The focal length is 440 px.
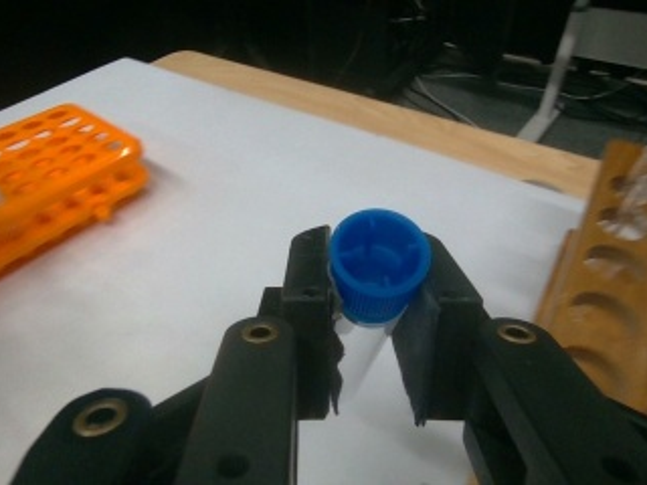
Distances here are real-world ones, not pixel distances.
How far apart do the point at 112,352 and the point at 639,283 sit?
27.3 centimetres

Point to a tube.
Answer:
(375, 294)

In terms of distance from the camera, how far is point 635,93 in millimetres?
1731

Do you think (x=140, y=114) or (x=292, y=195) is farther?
(x=140, y=114)

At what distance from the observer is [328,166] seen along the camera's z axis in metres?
0.39

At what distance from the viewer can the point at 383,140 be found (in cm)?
41.7

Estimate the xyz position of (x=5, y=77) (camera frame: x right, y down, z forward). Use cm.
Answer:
(-67.4, -34.9, 91.3)

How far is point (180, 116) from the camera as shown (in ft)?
1.54

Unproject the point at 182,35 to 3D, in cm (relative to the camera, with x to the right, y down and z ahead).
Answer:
(-44.8, -66.1, 138.7)

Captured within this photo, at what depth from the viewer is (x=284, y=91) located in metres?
0.54

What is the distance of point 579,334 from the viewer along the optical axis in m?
0.16

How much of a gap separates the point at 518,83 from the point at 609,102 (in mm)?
343

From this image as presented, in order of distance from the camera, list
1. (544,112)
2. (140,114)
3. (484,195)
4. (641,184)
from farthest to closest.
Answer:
(544,112)
(140,114)
(484,195)
(641,184)

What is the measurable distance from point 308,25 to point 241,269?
1382mm

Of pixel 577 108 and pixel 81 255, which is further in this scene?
pixel 577 108

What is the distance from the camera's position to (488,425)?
2.82 inches

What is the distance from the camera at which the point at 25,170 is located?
1.050 feet

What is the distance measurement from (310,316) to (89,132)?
1.174 feet
